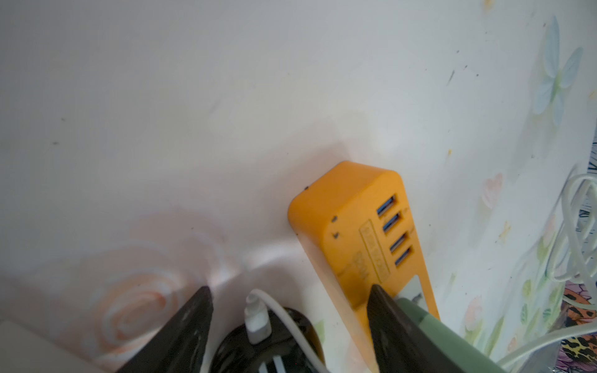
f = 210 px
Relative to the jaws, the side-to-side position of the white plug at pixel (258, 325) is 1.5 cm to the left.
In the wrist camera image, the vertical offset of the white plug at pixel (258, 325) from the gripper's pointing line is 0.9 cm down.
